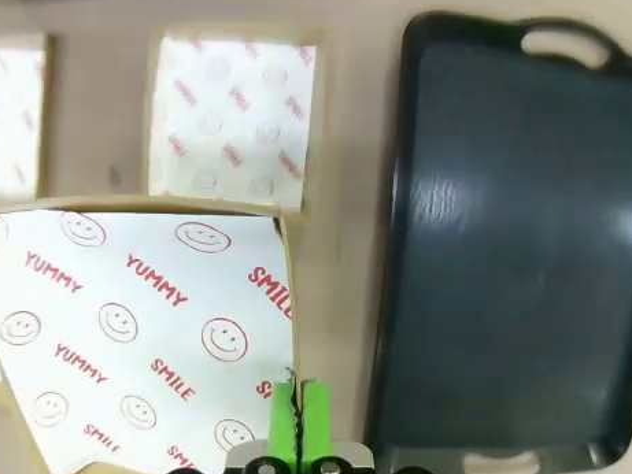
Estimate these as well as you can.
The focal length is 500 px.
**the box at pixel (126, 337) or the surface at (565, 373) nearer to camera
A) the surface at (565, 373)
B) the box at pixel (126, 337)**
B

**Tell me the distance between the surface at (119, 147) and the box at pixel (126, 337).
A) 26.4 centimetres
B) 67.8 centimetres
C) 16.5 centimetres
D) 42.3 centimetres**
A

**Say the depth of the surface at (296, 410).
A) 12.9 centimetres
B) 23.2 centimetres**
A

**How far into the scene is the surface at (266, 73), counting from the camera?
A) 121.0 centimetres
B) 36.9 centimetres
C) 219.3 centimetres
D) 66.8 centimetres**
B

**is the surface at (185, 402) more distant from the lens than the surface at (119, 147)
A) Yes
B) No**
B

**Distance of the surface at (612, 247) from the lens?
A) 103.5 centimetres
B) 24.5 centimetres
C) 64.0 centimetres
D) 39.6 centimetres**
D

